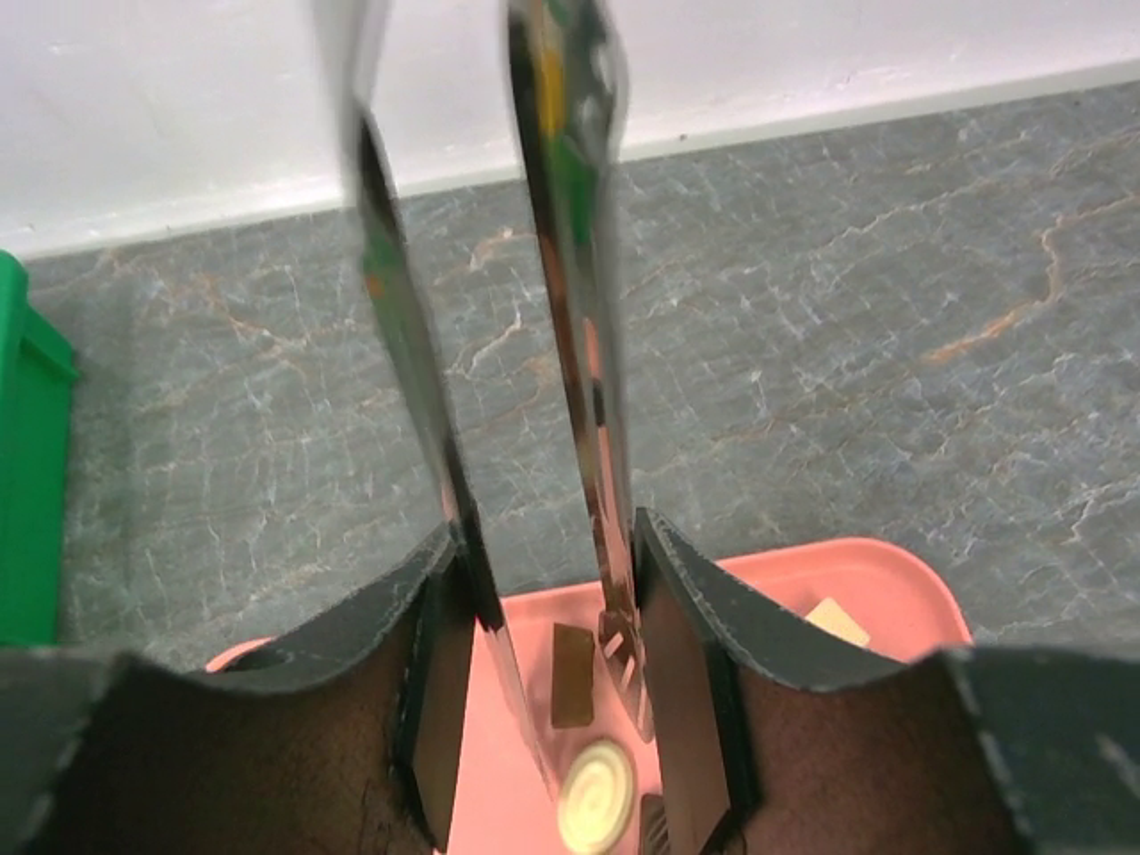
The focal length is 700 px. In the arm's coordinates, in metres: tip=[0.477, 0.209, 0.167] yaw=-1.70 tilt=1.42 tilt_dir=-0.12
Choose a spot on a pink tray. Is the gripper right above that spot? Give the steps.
Pink tray: pixel (893, 595)
Where the gripper would land: (605, 674)
Error right in the image ≈ 0.115 m
Error up in the image ≈ 0.025 m
Image right, in the arm's axes = (cos(yaw), sin(yaw)) = (cos(-1.70), sin(-1.70)) = (-0.129, -0.992)
Image up, in the arm's axes = (-sin(yaw), cos(yaw)) = (0.992, -0.129)
Move = error right · image right + error up · image up = 0.115 · (-0.129, -0.992) + 0.025 · (0.992, -0.129) = (0.010, -0.117) m
New position = tip + move = (0.477, 0.209) + (0.010, -0.117) = (0.487, 0.092) m
Distance to move = √(0.010² + (-0.117)²) = 0.117 m
Lined up (within 0.02 m)? 0.117 ≥ 0.02, so no
